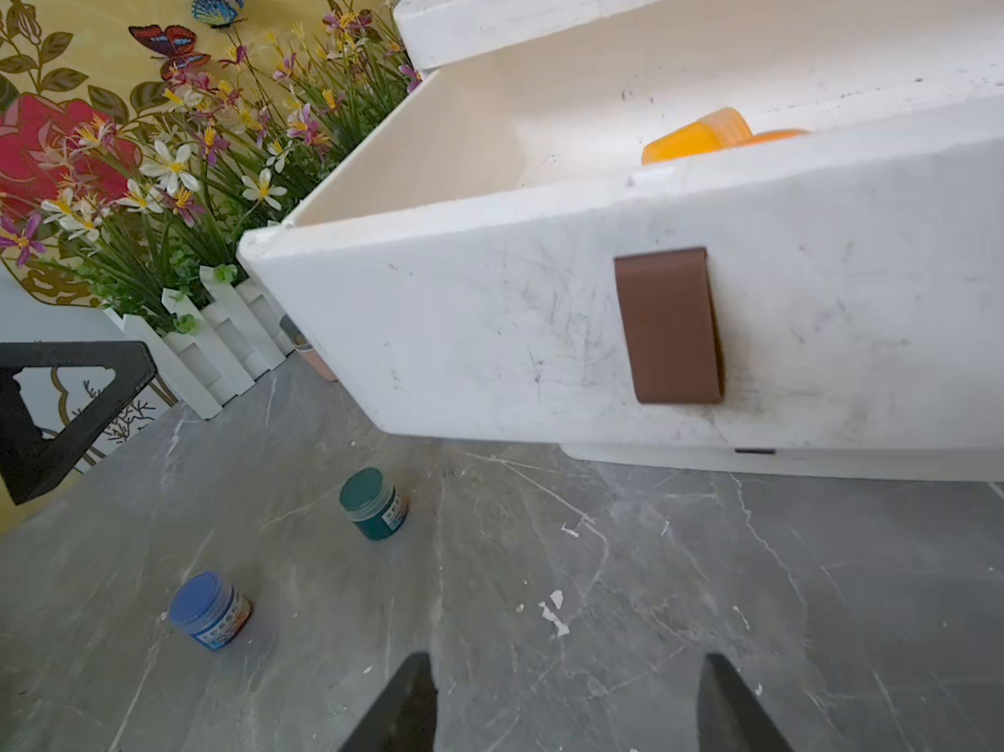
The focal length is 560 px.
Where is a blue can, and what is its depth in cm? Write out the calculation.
Pixel: (213, 610)
Edges: (180, 588), (238, 631)
Apparent span = sqrt((238 - 180)^2 + (631 - 588)^2) = 72 px
Physical span ≈ 4.3 cm
Distance = focal length * physical span / apparent span = 560 * 4.3 / 72 = 33.4 cm
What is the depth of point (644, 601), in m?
0.286
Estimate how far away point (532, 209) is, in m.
0.128
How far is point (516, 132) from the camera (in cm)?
28.6
